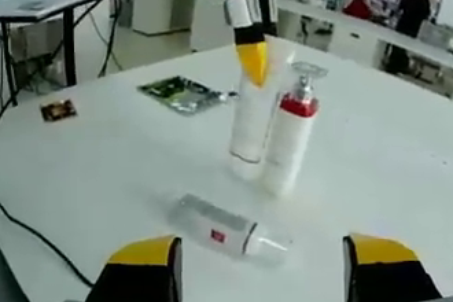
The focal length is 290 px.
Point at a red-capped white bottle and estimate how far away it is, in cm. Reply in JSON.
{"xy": [298, 105], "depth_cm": 30.5}
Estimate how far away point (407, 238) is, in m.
0.313
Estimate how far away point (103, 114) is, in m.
0.444
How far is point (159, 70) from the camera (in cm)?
65.8
